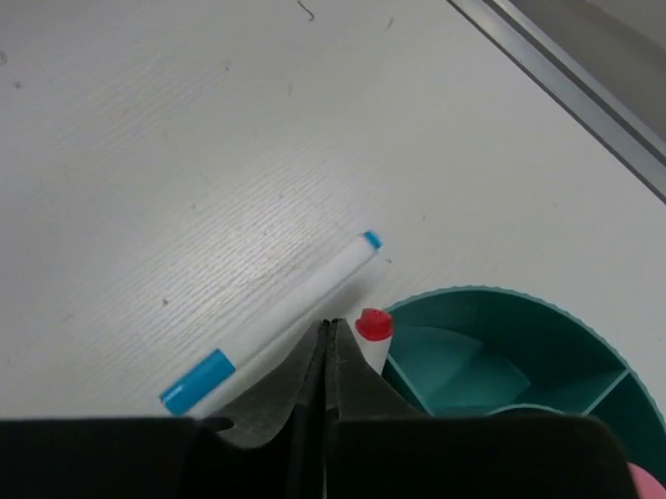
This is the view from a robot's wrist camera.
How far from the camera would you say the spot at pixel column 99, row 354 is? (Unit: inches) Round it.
approximately 10 in
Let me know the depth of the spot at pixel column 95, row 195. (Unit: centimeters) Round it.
approximately 27 cm
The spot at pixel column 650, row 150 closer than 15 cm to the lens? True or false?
false
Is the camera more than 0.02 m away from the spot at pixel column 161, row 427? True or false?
true
